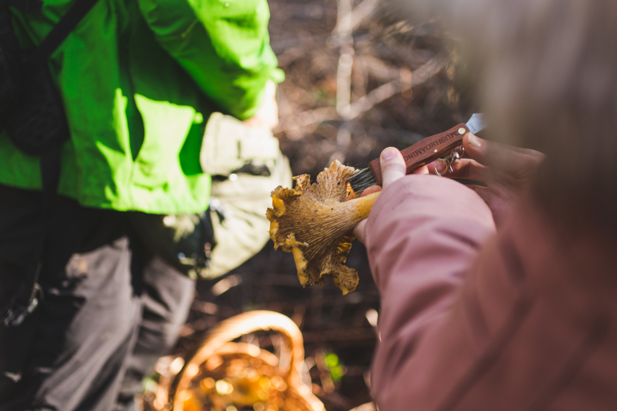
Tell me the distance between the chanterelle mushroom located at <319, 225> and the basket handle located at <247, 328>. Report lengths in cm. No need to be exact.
approximately 41 cm
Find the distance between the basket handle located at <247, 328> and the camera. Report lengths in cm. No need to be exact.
approximately 73 cm
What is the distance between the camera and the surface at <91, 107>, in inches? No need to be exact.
approximately 18 in
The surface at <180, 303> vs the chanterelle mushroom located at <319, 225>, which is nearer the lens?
the chanterelle mushroom located at <319, 225>
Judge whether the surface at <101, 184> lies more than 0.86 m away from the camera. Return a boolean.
false
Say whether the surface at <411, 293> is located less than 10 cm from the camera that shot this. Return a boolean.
false
